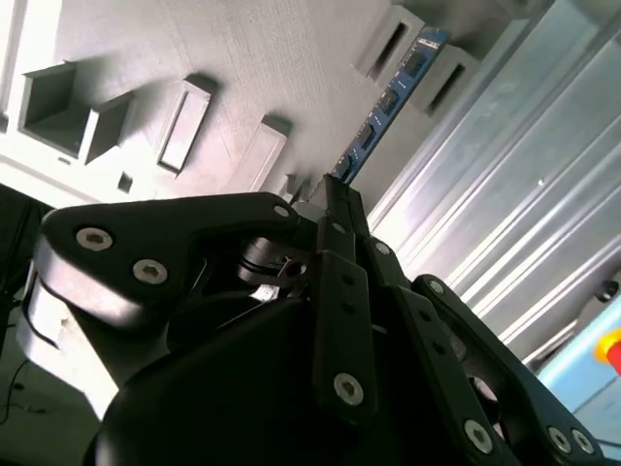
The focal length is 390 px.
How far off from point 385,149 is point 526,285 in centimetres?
16.2

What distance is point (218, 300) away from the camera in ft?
0.336

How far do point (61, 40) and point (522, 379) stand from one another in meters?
0.259

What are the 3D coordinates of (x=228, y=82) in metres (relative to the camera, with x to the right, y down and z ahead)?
(-0.045, -0.083, 0.215)

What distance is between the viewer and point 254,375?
0.069 metres

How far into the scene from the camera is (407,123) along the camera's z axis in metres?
0.226

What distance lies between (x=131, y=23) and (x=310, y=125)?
0.108 m

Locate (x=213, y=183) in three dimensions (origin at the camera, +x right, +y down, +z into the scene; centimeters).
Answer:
(-6.1, -3.0, 24.6)

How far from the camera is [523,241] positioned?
0.272 metres

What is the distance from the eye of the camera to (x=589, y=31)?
0.205 m

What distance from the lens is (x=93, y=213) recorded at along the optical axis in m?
0.080

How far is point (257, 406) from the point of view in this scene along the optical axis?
0.064 metres

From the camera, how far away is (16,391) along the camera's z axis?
1.480 meters

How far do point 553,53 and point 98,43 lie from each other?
25.0 centimetres

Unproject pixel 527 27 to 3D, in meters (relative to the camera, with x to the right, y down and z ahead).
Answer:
(0.117, -0.109, 0.205)

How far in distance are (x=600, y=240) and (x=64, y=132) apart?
35.2cm

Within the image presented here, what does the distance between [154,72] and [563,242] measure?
29.1 centimetres

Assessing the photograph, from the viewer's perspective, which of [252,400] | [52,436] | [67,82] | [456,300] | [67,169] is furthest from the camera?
[52,436]

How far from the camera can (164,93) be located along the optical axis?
21.8 centimetres

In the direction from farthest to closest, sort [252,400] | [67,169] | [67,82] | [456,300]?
[67,169], [67,82], [456,300], [252,400]

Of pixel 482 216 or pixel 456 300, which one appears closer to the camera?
pixel 456 300

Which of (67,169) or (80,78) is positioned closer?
(80,78)
